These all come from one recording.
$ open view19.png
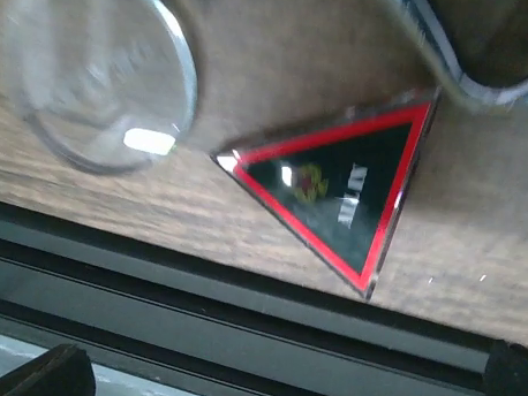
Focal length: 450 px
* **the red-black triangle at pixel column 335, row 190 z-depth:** 13.4 centimetres.
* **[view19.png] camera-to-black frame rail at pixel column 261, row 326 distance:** 16.9 centimetres.
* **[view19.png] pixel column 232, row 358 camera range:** 17.5 centimetres.
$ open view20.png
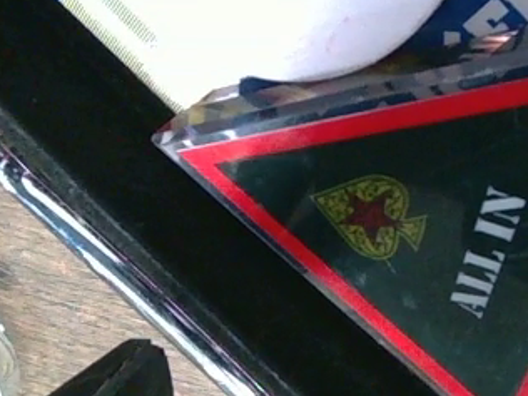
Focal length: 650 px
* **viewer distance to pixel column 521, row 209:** 7.0 centimetres.
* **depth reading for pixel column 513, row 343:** 8.2 centimetres.
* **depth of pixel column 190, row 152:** 8.5 centimetres.
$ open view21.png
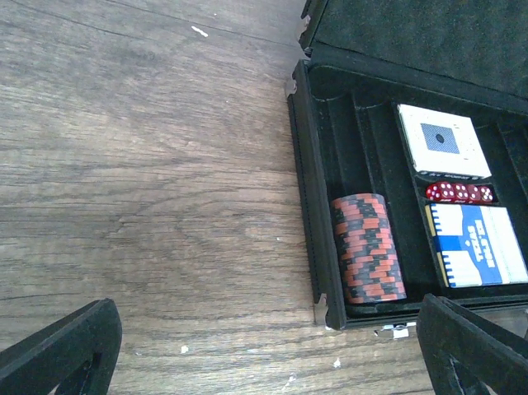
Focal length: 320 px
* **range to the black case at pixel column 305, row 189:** 23.9 centimetres.
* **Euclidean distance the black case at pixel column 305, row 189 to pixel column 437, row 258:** 11.3 centimetres.
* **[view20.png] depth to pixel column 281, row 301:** 10.3 centimetres.
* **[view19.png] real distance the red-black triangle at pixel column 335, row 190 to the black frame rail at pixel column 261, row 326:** 6.6 centimetres.
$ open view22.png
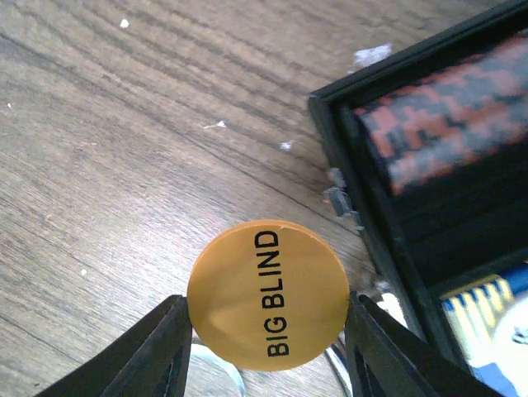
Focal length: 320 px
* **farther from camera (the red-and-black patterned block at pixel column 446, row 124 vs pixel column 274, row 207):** Pixel column 274, row 207.
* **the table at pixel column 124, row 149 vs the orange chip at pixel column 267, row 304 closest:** The orange chip.
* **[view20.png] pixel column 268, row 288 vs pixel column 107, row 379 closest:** Pixel column 107, row 379.
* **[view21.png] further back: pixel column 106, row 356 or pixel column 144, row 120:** Pixel column 144, row 120.
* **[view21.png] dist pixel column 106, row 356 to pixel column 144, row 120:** 17.5 centimetres.
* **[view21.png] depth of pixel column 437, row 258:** 24.3 centimetres.
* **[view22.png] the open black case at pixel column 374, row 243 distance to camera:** 13.1 centimetres.
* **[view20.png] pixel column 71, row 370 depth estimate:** 18.3 centimetres.
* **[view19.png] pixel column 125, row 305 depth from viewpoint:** 17.8 centimetres.
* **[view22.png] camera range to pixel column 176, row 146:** 16.3 centimetres.
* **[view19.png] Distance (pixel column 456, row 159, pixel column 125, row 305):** 13.2 centimetres.
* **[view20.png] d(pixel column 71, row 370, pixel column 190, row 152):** 11.7 centimetres.
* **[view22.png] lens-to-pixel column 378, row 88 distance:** 12.5 centimetres.
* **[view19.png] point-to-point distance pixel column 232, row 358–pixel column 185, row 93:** 10.2 centimetres.
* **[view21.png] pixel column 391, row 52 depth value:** 28.4 centimetres.
